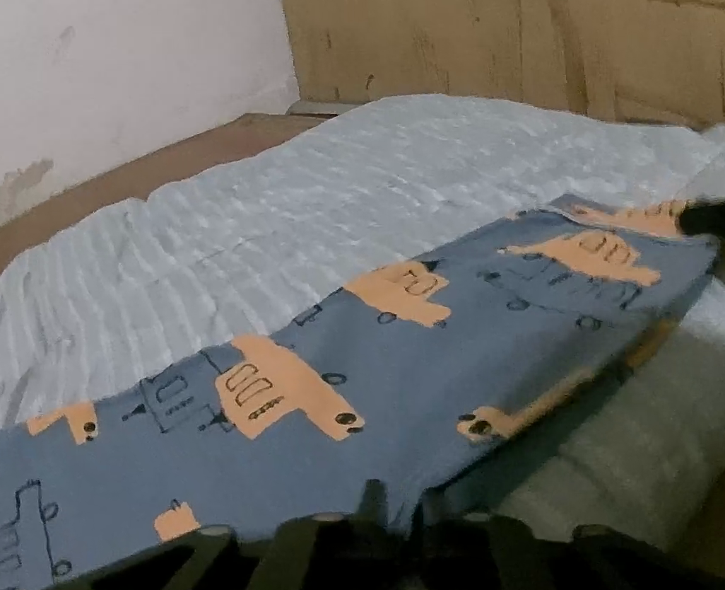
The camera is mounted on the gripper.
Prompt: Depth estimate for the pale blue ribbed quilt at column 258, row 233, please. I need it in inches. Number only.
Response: 16.5

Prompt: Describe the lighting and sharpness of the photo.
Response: Dim and somewhat blurry

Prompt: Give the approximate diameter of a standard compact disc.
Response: About 12 centimeters

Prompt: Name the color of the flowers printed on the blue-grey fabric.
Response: The print shows vehicles, not flowers

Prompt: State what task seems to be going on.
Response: A piece of printed fabric seems to be being folded or straightened on a bed.

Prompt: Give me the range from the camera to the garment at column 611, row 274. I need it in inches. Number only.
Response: 9.2

